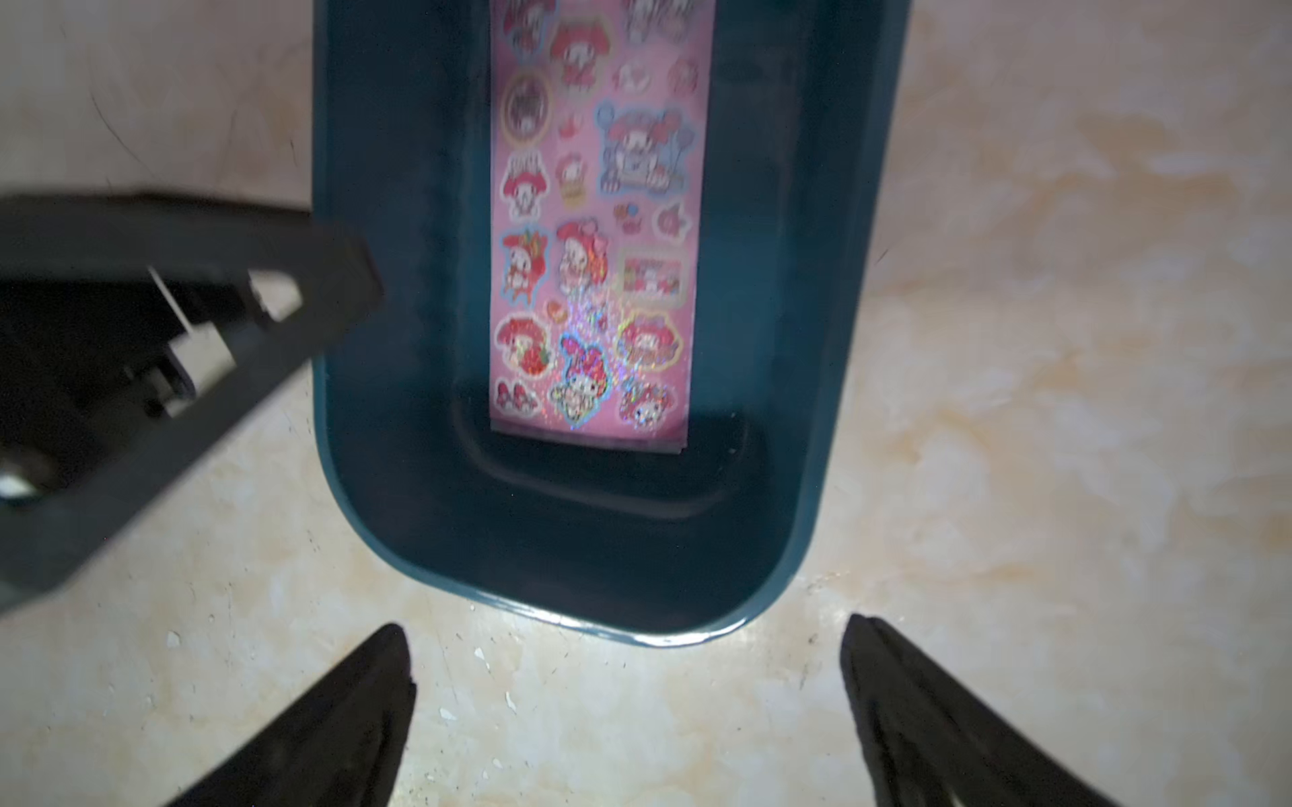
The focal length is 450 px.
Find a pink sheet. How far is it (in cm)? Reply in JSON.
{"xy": [599, 65], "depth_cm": 17.2}
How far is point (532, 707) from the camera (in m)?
0.230
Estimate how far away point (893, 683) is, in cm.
8.0
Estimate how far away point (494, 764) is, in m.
0.240
